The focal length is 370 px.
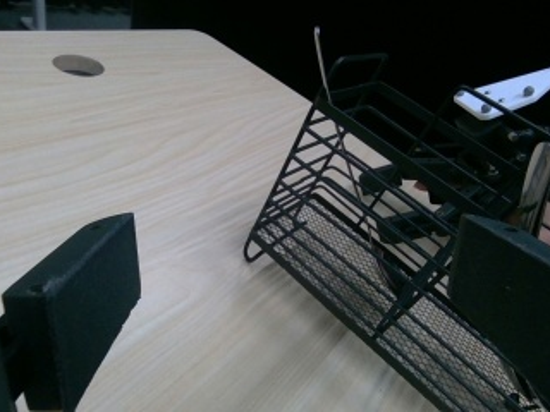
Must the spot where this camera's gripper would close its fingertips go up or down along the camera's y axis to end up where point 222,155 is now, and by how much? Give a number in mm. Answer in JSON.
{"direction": "up", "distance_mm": 56}

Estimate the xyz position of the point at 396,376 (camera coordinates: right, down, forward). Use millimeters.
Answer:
(76, 107, 236)

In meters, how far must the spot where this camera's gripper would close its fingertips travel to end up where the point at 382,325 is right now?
0.126

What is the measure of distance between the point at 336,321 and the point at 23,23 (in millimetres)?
2259

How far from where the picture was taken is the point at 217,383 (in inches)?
7.64

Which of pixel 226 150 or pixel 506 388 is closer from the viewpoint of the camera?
pixel 506 388

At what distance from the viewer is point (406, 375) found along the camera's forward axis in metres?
0.203

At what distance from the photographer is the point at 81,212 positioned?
246 millimetres

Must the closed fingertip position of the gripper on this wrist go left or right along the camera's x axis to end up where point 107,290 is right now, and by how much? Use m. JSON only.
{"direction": "left", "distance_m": 0.041}

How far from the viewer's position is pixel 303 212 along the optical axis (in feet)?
1.066

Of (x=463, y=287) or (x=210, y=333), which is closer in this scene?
(x=463, y=287)

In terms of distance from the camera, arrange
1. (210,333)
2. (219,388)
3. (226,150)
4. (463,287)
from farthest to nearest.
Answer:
1. (226,150)
2. (210,333)
3. (219,388)
4. (463,287)

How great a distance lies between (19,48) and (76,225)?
0.256 metres

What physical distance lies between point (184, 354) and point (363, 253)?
167mm

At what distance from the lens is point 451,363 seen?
0.246 meters

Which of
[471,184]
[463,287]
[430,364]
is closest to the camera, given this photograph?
[463,287]

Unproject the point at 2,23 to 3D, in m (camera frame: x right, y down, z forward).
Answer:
(-1.337, -0.899, 1.767)

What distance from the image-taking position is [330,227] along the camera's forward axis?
0.320m

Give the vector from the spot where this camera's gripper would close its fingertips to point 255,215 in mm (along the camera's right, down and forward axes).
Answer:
(-22, 0, 191)

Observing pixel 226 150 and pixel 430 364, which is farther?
pixel 226 150

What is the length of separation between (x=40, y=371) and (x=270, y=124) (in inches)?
15.42

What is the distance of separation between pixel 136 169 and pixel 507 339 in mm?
275

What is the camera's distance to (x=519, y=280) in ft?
0.252

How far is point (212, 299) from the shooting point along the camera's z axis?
0.231 m

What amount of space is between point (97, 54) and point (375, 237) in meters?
0.365

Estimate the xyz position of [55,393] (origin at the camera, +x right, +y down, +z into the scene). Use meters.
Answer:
(-0.037, 0.032, 0.062)

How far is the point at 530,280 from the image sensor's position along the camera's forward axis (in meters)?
0.074
